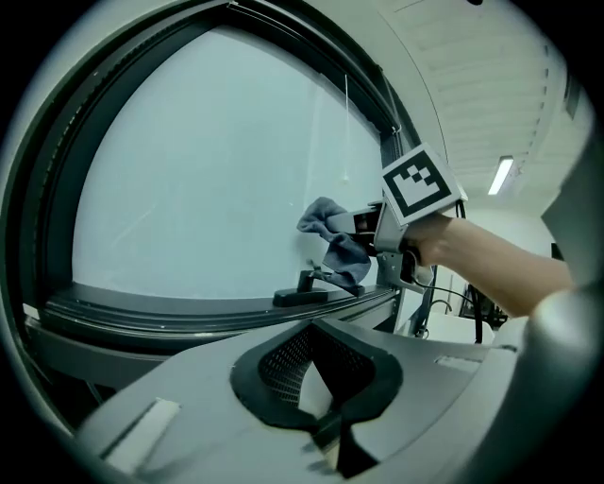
Question: How far back from the lens is point 356,191?
A: 649 millimeters
B: 1012 millimeters
C: 416 millimeters
D: 1578 millimeters
Answer: C

Question: How far back from the lens is point 393,319?
A: 1264 millimeters
B: 469 millimeters
C: 770 millimeters
D: 286 millimeters
Answer: B

Question: How far back from the lens is point 206,323?
A: 134 millimeters
B: 290 millimeters
Answer: A

Question: How far back from the lens is point 400,192?
A: 125 millimeters
B: 63 millimeters
C: 31 millimeters
D: 16 millimeters
Answer: A

Question: How far back from the lens is point 362,134?
A: 458 millimeters
B: 905 millimeters
Answer: A

